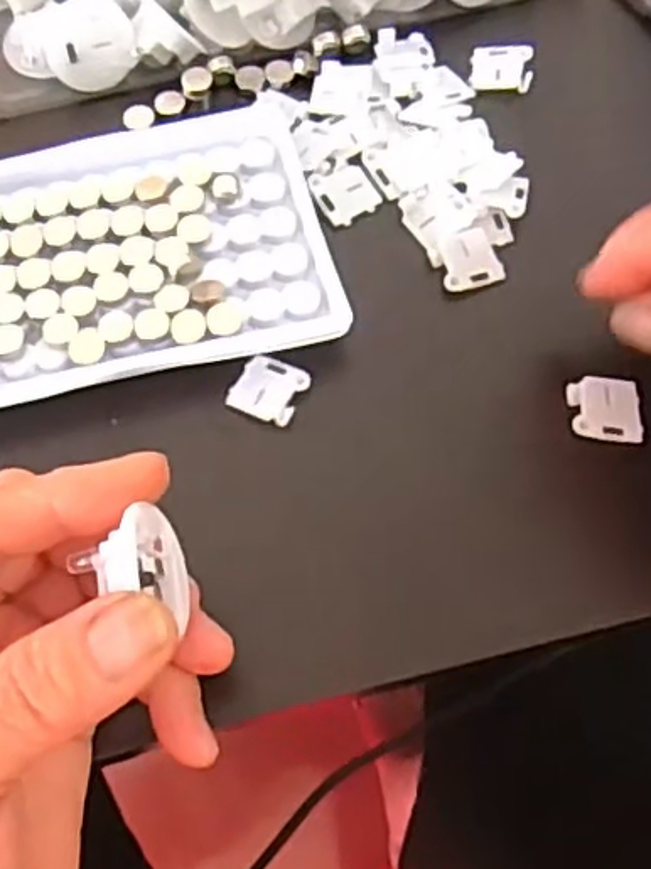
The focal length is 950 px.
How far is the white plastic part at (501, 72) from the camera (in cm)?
35.2
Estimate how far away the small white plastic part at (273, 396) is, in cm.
29.8
